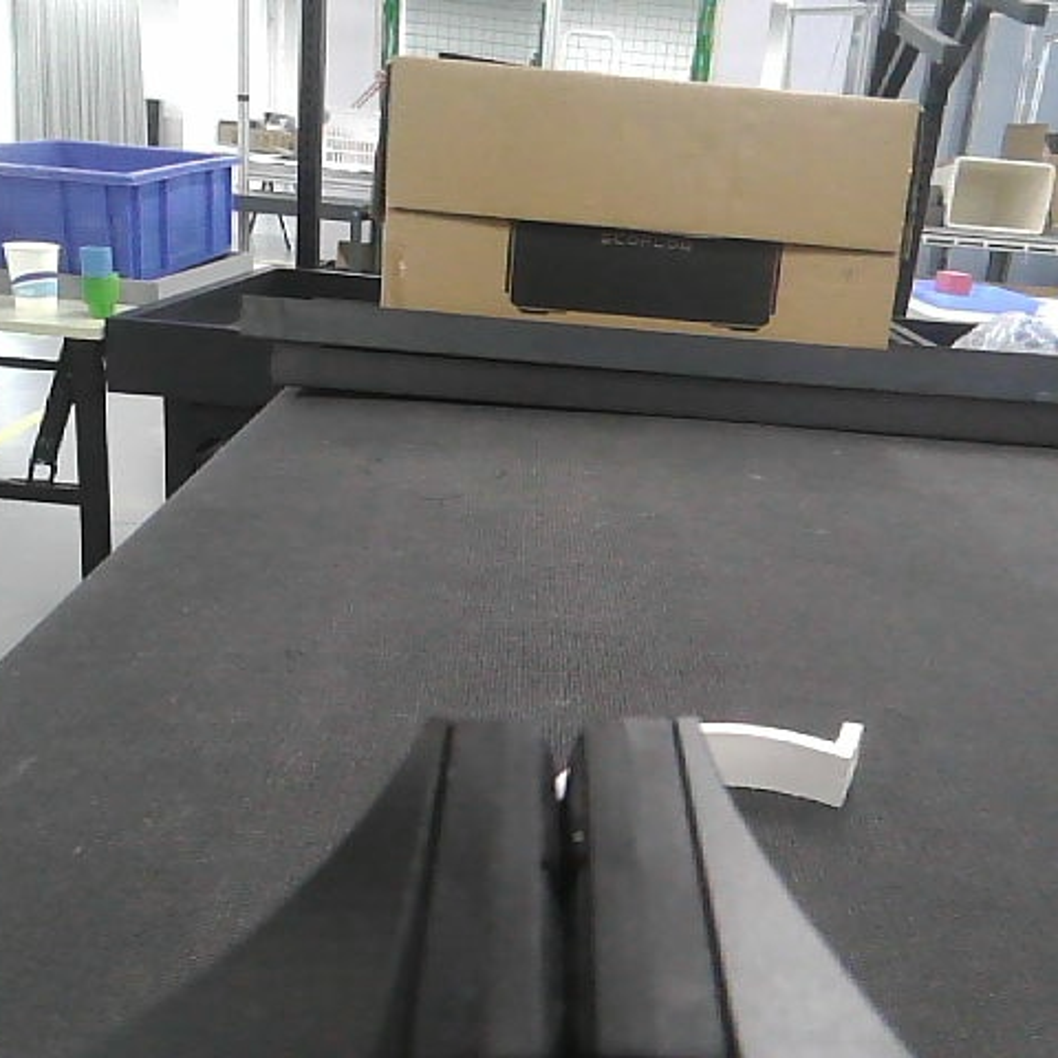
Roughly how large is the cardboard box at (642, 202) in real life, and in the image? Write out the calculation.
Physical size ~ 45.6 cm
Edge pixels: (386, 181), (902, 225)
Size in pixels = sqrt((902 - 386)**2 + (225 - 181)**2) = 518 px
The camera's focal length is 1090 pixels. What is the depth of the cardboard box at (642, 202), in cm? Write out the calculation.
Depth = focal length * physical size / size in pixels = 1090 * 45.6 / 518 = 96.0 cm
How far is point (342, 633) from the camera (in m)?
0.53
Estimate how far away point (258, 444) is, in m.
0.82
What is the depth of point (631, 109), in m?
0.92
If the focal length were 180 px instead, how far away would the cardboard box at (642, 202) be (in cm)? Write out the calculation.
Depth = focal length * physical size / size in pixels = 180 * 45.6 / 518 = 15.8 cm
